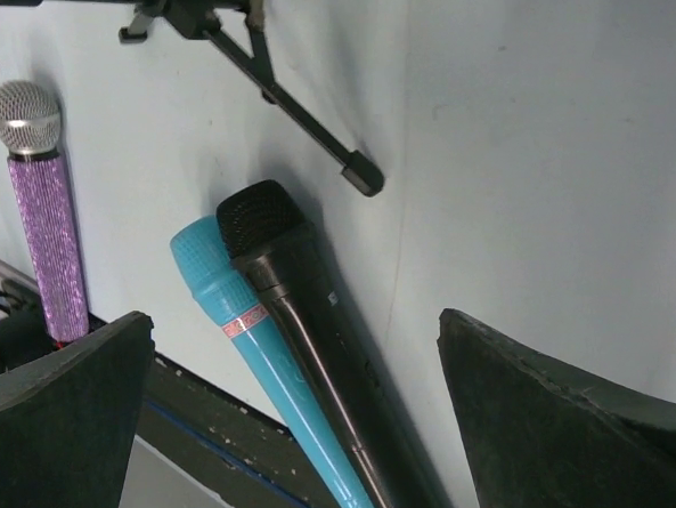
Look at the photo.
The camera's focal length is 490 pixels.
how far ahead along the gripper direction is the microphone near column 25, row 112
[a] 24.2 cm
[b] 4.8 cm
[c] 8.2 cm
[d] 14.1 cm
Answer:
[a]
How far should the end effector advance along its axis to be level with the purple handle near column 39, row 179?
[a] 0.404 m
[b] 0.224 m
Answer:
[b]
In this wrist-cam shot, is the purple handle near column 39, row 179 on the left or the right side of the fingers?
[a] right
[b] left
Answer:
[b]
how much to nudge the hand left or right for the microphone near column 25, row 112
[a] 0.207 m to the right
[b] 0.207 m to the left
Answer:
[b]
